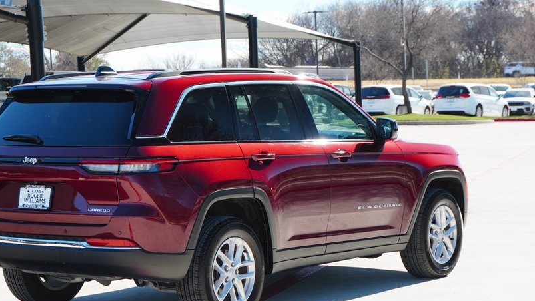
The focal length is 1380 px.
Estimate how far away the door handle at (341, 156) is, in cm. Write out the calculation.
Endpoints: (331, 152), (350, 158)
Physical size ≈ 15.7 cm
Size in the image = √((350 - 331)² + (158 - 152)²) = 20 px
Distance from the camera = focal length × physical size / size in the image = 1380 × 15.7 / 20 = 1083.3 cm
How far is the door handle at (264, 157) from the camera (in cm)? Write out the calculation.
Endpoints: (251, 158), (275, 155)
Physical size ≈ 17.7 cm
Size in the image = √((275 - 251)² + (158 - 155)²) = 24 px
Distance from the camera = focal length × physical size / size in the image = 1380 × 17.7 / 24 = 1017.8 cm
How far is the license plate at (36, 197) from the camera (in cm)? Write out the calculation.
Endpoints: (18, 197), (51, 197)
Physical size ≈ 22.4 cm
Size in the image = 51 - 18 = 33 px
Distance from the camera = focal length × physical size / size in the image = 1380 × 22.4 / 33 = 936.7 cm
